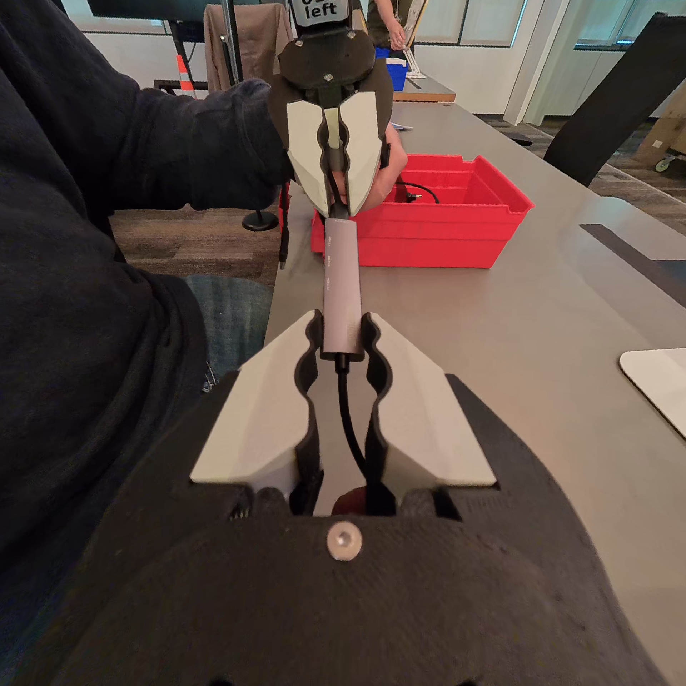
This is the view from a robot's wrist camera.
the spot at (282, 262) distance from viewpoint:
16.1 inches
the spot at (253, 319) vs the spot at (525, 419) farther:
the spot at (253, 319)
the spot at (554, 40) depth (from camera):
140.7 inches
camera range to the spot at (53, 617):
7.9 inches
